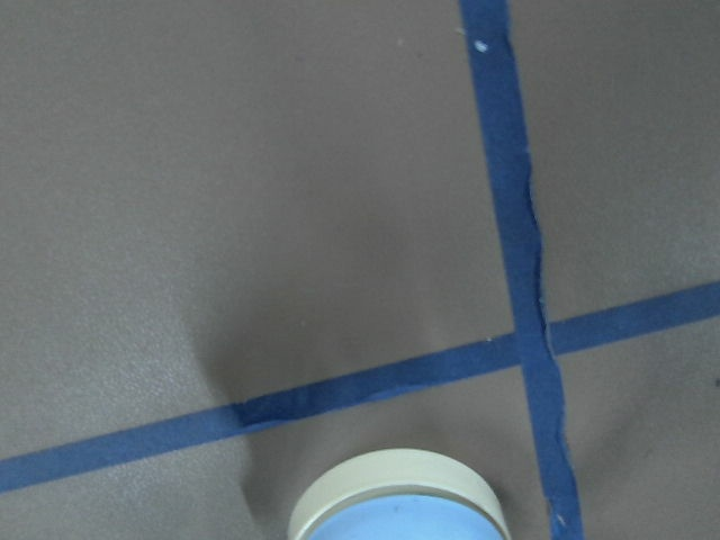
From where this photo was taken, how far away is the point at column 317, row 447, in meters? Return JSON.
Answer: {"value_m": 0.162}
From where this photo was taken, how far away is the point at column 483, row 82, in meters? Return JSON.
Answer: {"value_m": 0.132}
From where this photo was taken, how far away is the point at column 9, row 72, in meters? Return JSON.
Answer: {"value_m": 0.126}
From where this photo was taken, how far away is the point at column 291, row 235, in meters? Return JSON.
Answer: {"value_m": 0.141}
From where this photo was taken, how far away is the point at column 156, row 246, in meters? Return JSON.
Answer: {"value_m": 0.142}
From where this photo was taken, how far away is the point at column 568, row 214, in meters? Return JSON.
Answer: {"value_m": 0.143}
